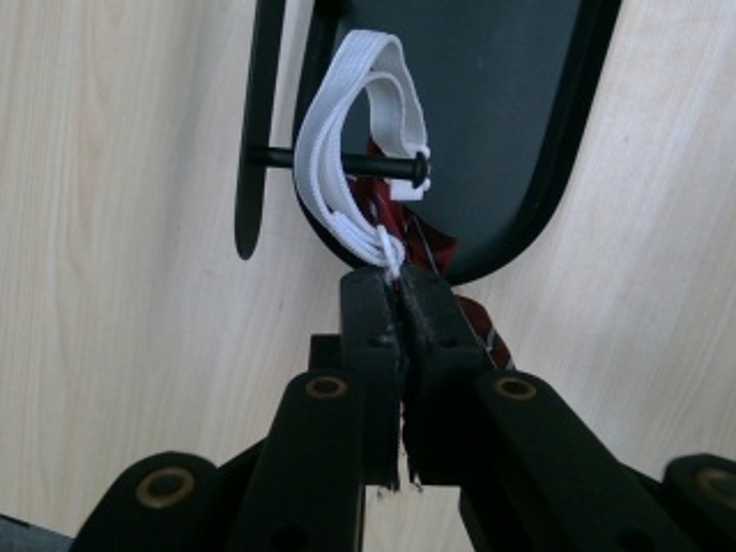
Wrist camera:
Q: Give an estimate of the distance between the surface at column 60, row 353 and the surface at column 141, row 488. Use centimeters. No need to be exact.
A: Around 35 centimeters.
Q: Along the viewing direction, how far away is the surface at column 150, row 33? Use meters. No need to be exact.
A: The surface at column 150, row 33 sits about 0.30 meters away.
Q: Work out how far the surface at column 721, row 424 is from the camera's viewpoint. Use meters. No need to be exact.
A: The camera is 0.32 meters from the surface at column 721, row 424.
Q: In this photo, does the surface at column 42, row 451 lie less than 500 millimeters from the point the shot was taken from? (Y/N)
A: Y.
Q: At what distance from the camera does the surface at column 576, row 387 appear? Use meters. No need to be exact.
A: 0.32 meters.
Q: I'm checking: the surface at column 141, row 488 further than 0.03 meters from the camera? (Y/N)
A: Y.
